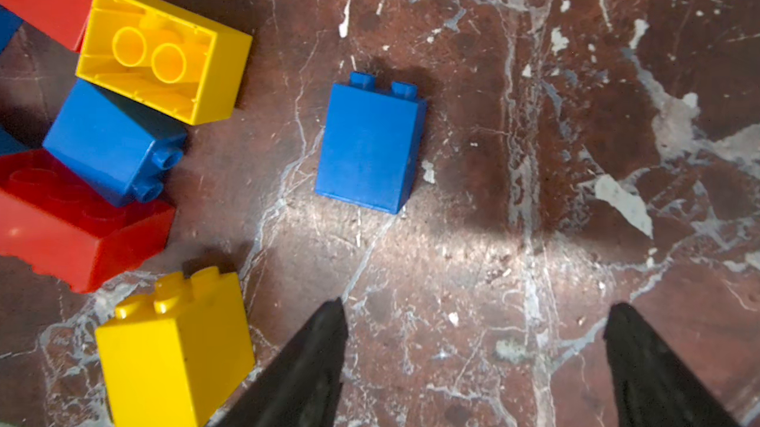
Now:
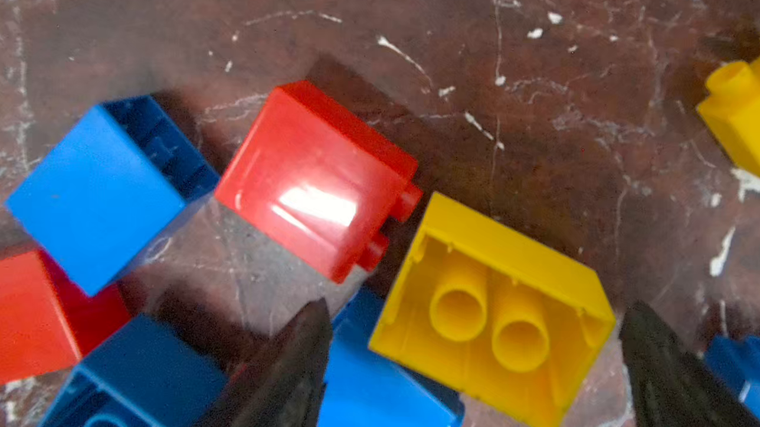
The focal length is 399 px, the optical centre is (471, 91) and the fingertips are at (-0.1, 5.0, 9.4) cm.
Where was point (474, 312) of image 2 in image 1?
[139, 46]
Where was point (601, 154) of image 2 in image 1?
out of view
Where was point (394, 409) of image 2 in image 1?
[99, 121]
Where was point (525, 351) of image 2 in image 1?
[173, 70]
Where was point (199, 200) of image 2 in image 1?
out of view
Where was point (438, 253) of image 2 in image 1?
[110, 5]
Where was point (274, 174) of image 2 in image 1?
out of view
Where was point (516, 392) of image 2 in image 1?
[170, 98]
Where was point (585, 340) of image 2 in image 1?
[203, 52]
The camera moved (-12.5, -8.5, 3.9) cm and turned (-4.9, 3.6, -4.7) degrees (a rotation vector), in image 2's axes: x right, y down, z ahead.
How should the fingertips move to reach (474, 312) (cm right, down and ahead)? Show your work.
Match in image 1: (139, 46)
Lens distortion: small
Without the rotation = (139, 46) rotated by (4.9, -3.6, 4.7) degrees = (95, -23)
Parallax in x = 95 − 474 = -379 px
Pixels from centre = 95 − 471 = -376 px
Depth = (focal length × move right − pixels from centre × move ahead) ÷ parallax = (399 × (-12.5) − (-376) × 3.9) ÷ (-379) = (-4987.5 − (-1466.4)) ÷ (-379) = -3521.1 ÷ (-379) = 9.3 cm
Right of the camera ≈ 0.1 cm
Down from the camera ≈ 4.8 cm
Offset = (right, down, depth) − fingertips = (0.1, 4.8, 9.3) − (-0.1, 5.0, 9.4) = (0.2, -0.2, -0.1) cm
Between the fingers? yes
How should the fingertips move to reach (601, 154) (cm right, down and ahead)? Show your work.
Match in image 1: out of view, so can't triangulate
Depth by eye ≈ 10.7 cm
Right of the camera = (x − centre x) × depth ÷ focal length = (601 − 471) × 10.7 ÷ 399 = 3.5 cm
Down from the camera = (y − centre y) × depth ÷ focal length = (154 − 91) × 10.7 ÷ 399 = 1.7 cm
Offset = (right, down, depth) − fingertips = (3.5, 1.7, 10.7) − (-0.1, 5.0, 9.4) = (3.6, -3.3, 1.3) cm
Between the fingers? no
